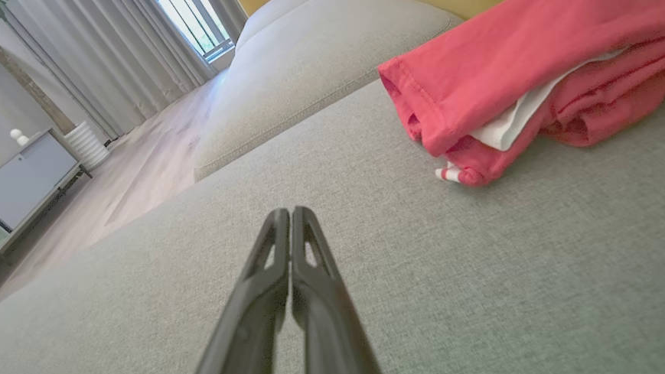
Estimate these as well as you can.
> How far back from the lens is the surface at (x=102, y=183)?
2.475 meters
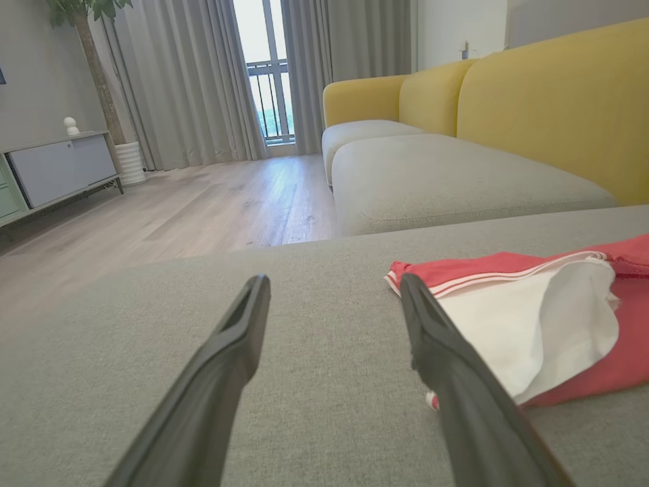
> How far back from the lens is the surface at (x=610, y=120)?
0.704 meters
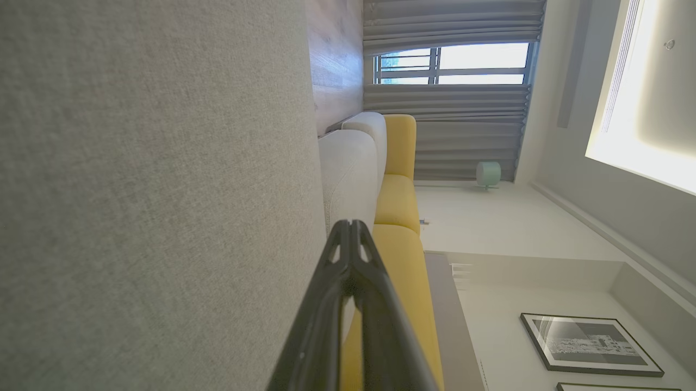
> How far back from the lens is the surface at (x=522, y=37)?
2.903 meters
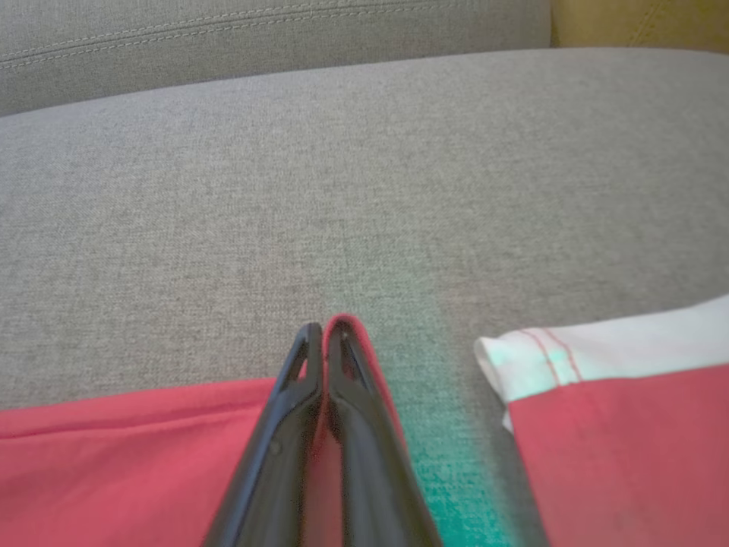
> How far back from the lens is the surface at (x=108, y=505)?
0.080 meters
